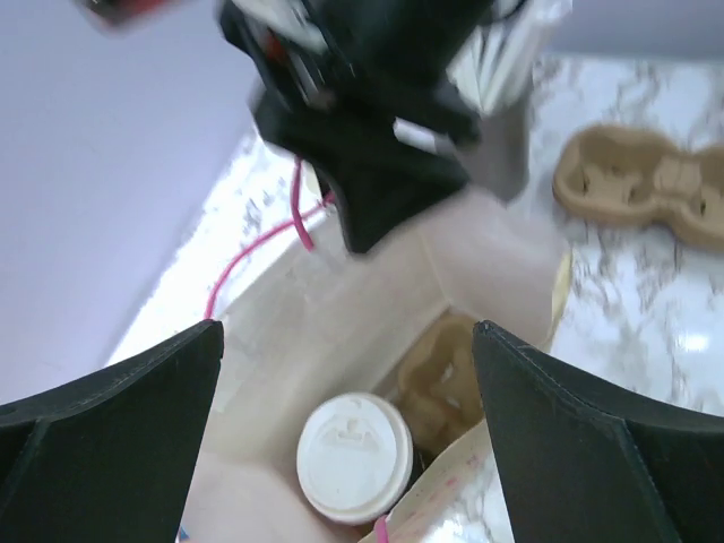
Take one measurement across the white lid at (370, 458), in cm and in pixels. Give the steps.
True size ≈ 8.6 cm
Endpoints: (296, 458), (412, 458)
Size in the image = 412 - 296 = 116 px
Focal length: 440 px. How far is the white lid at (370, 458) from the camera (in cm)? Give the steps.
Depth = focal length * true size / size in the image = 440 * 8.6 / 116 = 32.6 cm
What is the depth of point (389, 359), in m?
0.42
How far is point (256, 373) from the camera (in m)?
0.28
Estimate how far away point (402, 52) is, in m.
0.15
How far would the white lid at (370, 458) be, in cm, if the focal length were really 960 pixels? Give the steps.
Depth = focal length * true size / size in the image = 960 * 8.6 / 116 = 71.2 cm
